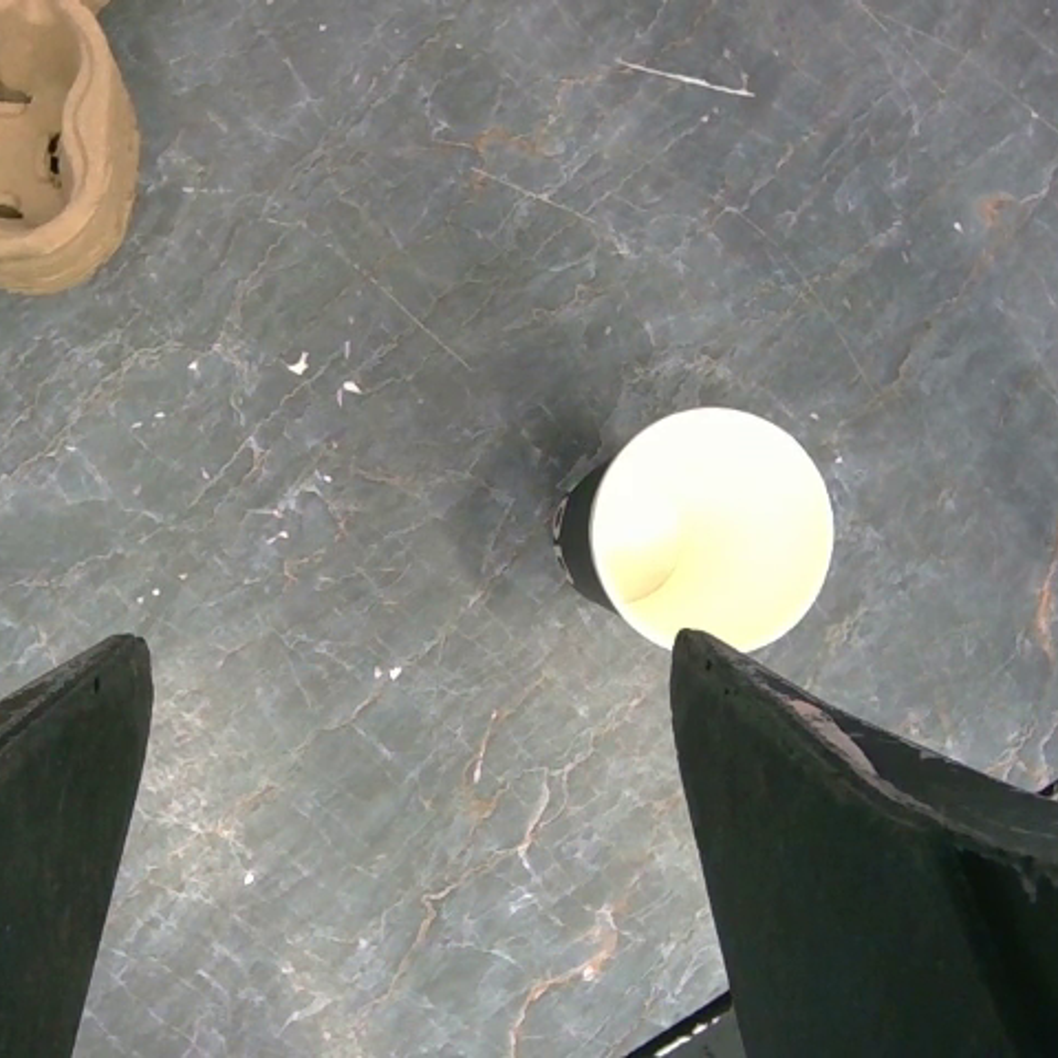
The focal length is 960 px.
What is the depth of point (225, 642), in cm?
41.9
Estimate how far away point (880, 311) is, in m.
0.462
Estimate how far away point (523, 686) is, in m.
0.436
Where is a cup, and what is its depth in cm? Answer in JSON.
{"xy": [693, 527], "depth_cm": 35.6}
